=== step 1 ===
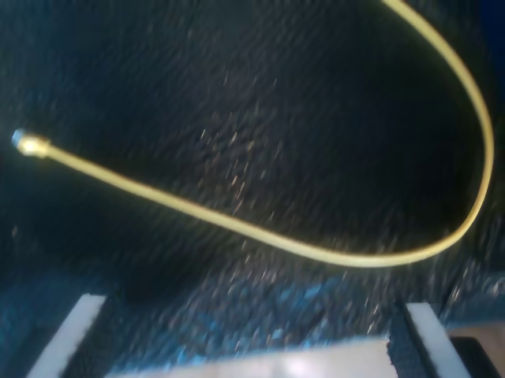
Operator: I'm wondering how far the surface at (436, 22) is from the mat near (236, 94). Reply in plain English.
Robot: roughly 22.6 cm
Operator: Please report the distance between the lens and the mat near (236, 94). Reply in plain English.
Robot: Estimated at 47.3 cm.
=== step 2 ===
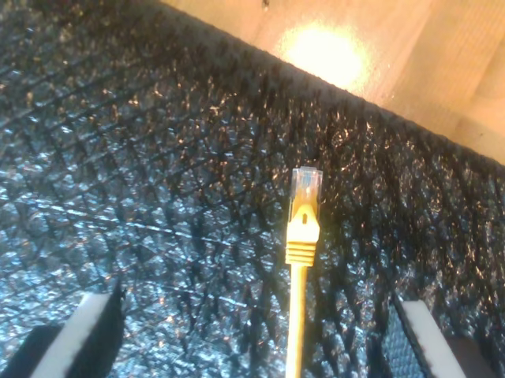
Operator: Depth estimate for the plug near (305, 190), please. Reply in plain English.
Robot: The camera is 18.8 cm from the plug near (305, 190).
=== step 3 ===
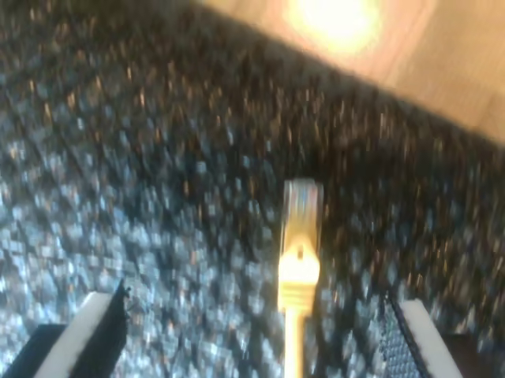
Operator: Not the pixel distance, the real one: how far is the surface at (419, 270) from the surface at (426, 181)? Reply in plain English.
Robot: 2.9 cm or so.
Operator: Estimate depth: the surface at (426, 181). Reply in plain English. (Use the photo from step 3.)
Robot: About 15.2 cm.
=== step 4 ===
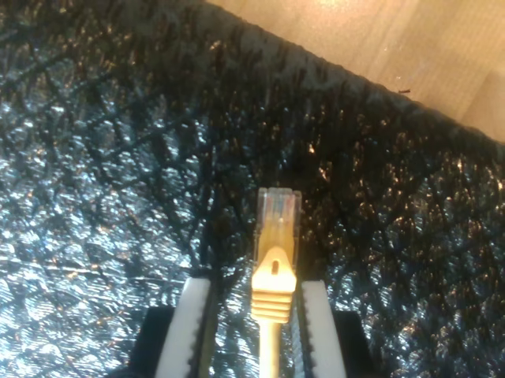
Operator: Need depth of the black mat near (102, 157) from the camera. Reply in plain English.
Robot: Depth: 13.0 cm.
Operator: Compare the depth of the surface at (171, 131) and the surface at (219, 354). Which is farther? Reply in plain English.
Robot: The surface at (219, 354) is the more distant one.
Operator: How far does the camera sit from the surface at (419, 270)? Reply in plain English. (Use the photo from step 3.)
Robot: Depth: 15.7 cm.
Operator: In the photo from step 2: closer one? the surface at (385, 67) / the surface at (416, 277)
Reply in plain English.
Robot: The surface at (416, 277) is in front.
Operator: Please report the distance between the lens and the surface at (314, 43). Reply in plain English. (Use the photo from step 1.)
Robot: Roughly 49.6 cm.
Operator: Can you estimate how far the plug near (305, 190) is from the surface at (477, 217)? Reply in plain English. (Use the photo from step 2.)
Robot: The distance is about 7.3 cm.
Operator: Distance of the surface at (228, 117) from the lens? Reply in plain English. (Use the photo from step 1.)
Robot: That's 46.4 cm.
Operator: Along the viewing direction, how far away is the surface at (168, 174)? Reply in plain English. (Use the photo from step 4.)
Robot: 13.3 cm from the camera.
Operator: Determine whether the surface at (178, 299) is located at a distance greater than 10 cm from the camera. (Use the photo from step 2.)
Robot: Yes.
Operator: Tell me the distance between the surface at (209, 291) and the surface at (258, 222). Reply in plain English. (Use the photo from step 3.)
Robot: 2.9 cm or so.
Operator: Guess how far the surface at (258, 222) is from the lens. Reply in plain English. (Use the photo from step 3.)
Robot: Its depth is about 15.2 cm.
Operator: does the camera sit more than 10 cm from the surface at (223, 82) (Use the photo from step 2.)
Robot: Yes.
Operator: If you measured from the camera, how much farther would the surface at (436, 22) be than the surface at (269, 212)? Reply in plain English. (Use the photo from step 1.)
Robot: Around 7.9 cm, I think.
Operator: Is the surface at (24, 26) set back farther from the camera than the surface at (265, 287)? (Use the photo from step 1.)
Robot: Yes.
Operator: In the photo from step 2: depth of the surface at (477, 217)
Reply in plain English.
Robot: 19.9 cm or so.
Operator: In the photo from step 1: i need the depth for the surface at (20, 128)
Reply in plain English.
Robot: Depth: 45.4 cm.
